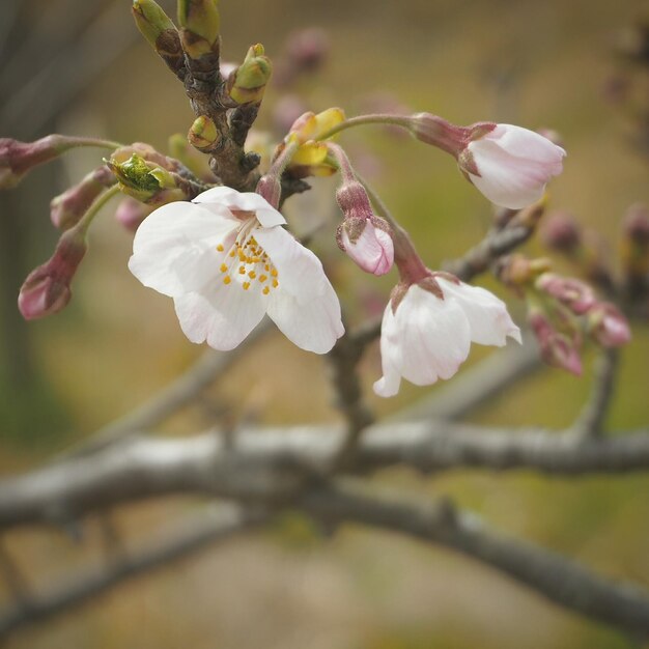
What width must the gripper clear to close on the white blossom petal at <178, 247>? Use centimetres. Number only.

1.2

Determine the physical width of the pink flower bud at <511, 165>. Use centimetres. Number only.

1.1

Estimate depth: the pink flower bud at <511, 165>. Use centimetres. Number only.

13.7

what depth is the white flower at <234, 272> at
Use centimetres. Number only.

15.5

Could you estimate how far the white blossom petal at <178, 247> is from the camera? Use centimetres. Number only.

14.3

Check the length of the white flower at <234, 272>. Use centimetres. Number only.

3.1

